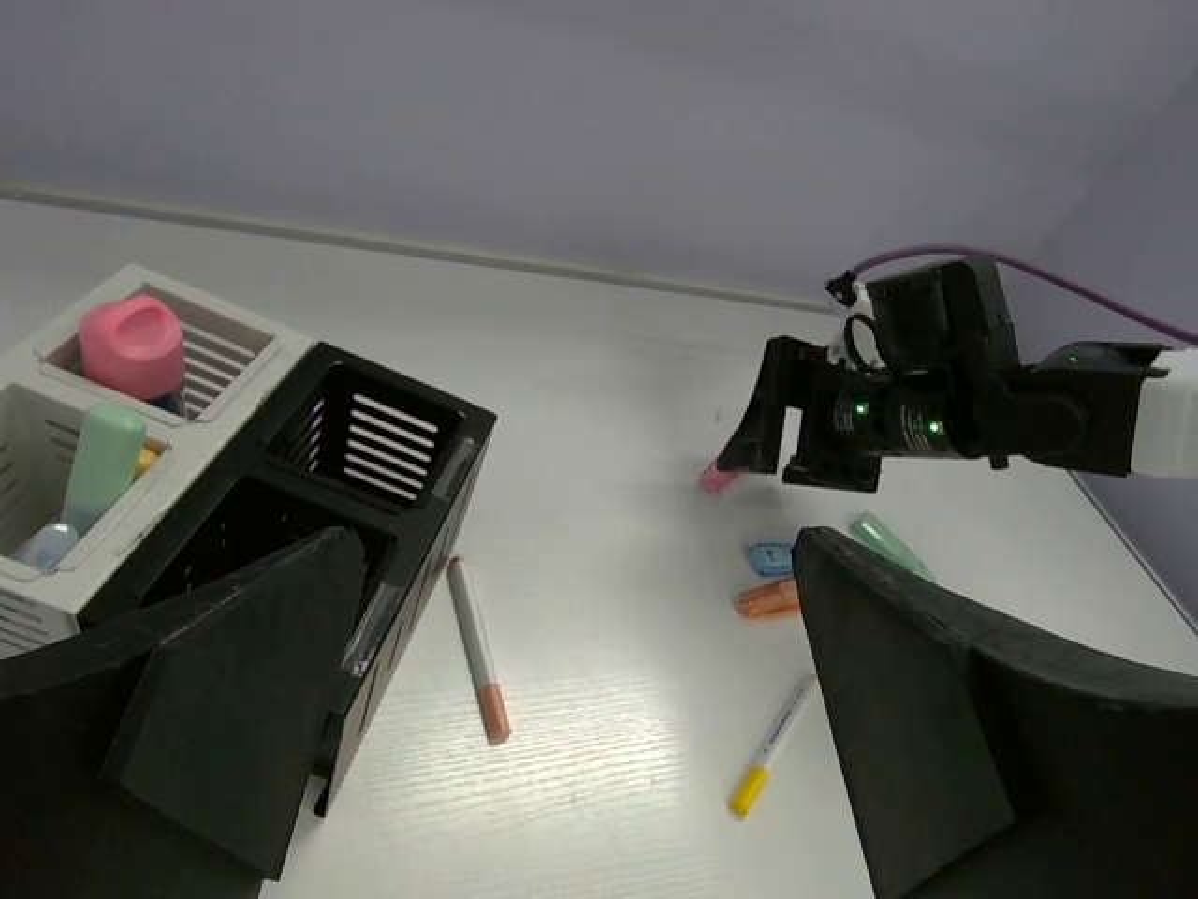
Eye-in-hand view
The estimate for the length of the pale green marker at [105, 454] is 5.3 cm.
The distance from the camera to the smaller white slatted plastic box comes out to 40.4 cm.
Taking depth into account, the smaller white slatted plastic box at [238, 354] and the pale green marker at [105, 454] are 12.2 cm apart.
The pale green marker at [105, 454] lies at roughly 29.6 cm from the camera.
